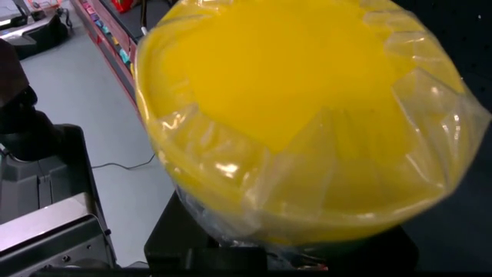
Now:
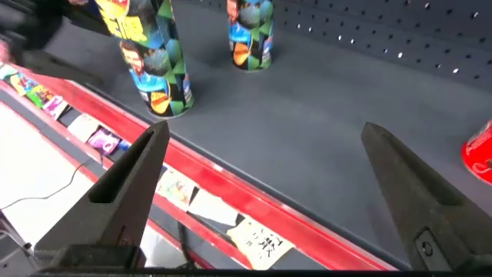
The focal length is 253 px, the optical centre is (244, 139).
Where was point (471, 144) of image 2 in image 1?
out of view
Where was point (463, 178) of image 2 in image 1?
out of view
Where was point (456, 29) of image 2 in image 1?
out of view
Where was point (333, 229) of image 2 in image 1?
out of view
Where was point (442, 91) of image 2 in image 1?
out of view
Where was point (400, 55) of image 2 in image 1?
out of view
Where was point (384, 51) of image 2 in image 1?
out of view
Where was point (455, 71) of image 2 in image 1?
out of view
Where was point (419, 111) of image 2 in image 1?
out of view
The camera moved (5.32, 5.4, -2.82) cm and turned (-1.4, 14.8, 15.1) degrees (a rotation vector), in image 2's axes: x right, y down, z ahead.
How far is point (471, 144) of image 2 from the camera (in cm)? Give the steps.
Same point in image 1: out of view, so can't triangulate
Estimated depth ≈ 27.2 cm
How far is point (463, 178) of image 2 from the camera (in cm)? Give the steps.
Same point in image 1: out of view, so can't triangulate
Estimated depth ≈ 26.8 cm
